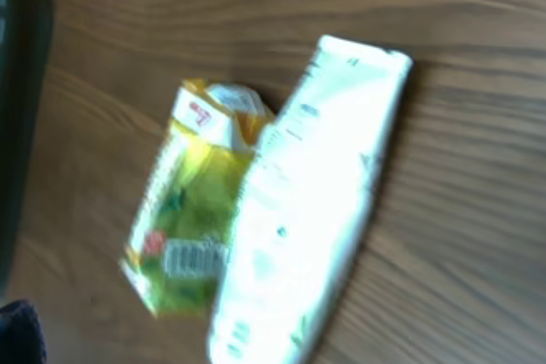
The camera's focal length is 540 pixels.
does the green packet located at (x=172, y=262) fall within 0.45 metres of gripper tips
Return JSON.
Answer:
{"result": true}
